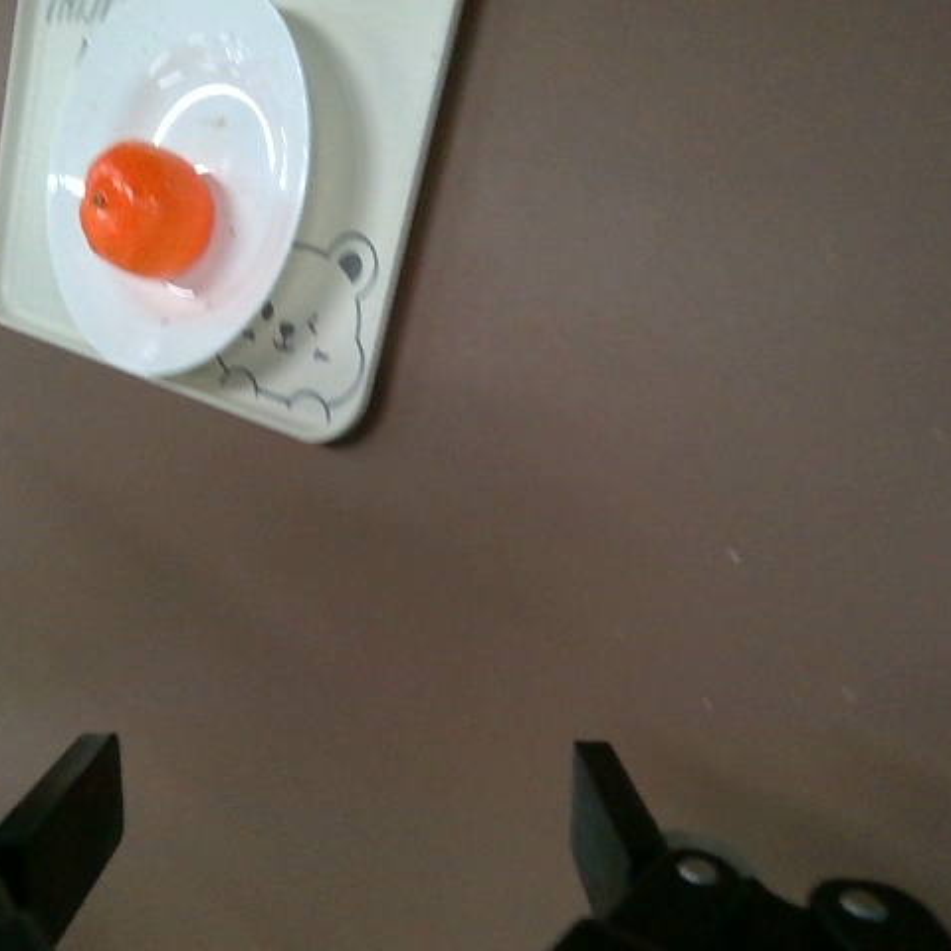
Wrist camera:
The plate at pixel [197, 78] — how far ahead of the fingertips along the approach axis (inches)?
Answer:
12.0
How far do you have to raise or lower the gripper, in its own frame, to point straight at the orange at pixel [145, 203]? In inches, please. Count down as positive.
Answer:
-7.0
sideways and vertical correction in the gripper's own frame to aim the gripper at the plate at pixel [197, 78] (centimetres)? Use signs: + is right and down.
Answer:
(-10.4, -25.5)
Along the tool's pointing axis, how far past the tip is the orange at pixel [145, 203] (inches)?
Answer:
10.5
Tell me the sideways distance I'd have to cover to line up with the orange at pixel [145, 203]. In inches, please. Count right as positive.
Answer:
-4.9
